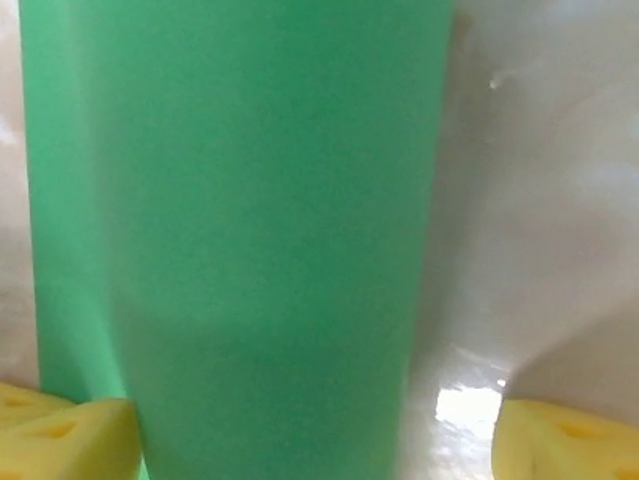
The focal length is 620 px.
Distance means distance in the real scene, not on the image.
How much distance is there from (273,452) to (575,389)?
4.3 cm

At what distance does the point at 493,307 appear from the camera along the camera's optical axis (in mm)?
88

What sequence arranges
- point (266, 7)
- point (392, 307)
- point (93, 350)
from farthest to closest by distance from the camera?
point (93, 350)
point (392, 307)
point (266, 7)

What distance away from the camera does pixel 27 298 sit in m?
0.12

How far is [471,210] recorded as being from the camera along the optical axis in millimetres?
85

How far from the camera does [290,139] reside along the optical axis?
0.07m

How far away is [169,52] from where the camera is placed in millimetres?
68

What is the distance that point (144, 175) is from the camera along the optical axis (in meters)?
0.08

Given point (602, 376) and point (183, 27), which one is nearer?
point (183, 27)

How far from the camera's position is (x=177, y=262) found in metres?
0.08

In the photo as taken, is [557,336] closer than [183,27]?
No

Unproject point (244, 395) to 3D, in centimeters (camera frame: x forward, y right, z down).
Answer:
(8.5, -1.0, 2.1)

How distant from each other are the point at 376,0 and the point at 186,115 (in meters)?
0.03

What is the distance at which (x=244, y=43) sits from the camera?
0.07 metres

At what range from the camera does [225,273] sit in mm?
78

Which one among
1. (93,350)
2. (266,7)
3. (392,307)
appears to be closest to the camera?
(266,7)

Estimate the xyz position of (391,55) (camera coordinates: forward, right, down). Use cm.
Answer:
(6.9, 0.8, -2.1)

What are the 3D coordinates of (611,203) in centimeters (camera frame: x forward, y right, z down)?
(7.8, 3.7, -0.5)

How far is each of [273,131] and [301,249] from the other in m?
0.01

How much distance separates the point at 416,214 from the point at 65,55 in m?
0.06

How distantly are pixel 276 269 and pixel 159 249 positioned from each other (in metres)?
0.02

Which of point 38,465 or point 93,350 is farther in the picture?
point 93,350
